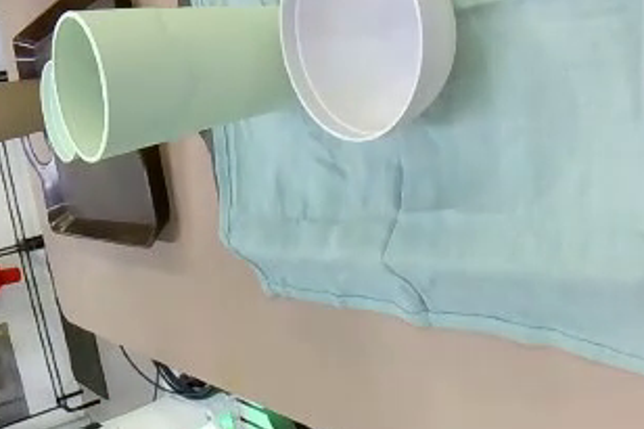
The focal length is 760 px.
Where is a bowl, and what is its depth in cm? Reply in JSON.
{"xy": [366, 7], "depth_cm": 39.4}
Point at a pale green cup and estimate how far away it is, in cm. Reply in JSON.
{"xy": [143, 78], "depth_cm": 39.0}
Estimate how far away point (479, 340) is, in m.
0.432
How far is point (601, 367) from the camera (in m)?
0.355
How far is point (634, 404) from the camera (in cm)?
34.1
